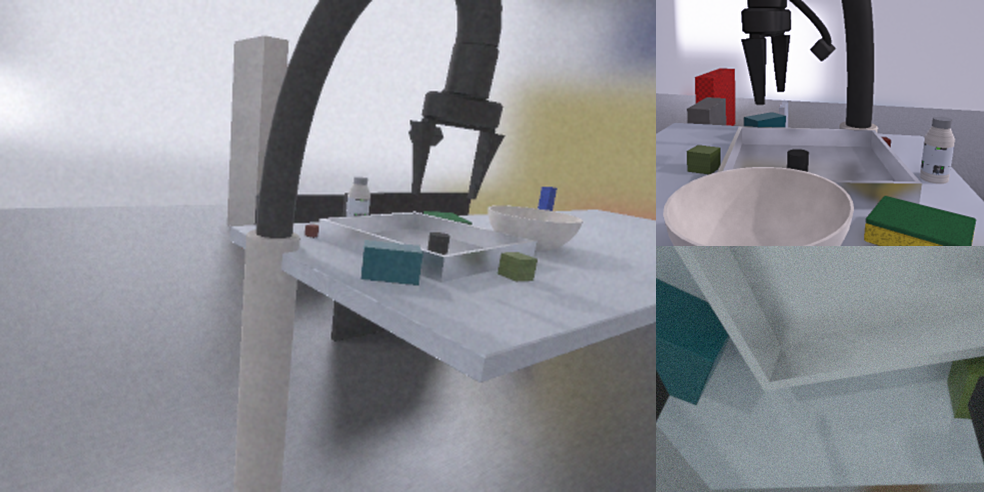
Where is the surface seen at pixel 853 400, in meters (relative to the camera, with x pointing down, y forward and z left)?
(0.025, 0.282, -0.027)

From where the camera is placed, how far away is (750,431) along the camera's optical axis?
0.327m

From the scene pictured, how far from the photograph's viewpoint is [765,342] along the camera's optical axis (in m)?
0.229

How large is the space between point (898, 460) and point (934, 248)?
21.0 centimetres

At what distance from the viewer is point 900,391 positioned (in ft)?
0.882

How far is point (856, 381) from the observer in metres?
0.268

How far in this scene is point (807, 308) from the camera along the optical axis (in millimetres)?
225

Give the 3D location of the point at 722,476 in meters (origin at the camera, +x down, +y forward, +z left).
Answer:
(0.116, 0.389, 0.105)

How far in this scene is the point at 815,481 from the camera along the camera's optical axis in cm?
37.3

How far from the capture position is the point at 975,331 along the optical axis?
0.641 feet

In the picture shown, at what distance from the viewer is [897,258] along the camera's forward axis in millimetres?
194

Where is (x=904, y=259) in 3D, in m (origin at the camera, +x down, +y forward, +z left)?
(-0.061, 0.194, -0.047)

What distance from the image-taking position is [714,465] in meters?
0.375
